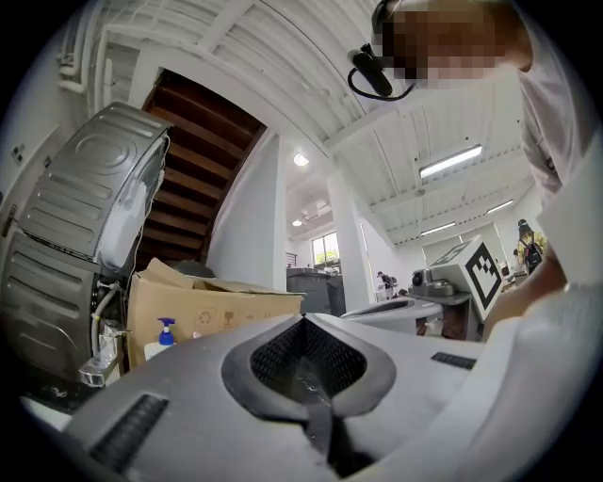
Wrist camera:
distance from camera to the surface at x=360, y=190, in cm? About 252.9 centimetres.
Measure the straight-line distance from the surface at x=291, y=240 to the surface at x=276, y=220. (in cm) About 274.7 centimetres apart.
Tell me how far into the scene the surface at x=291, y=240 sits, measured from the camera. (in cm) Estimated at 367.8 centimetres.
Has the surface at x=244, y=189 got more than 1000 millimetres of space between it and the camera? yes
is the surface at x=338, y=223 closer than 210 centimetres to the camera yes
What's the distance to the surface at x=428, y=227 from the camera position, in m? Looks like 3.534 metres.
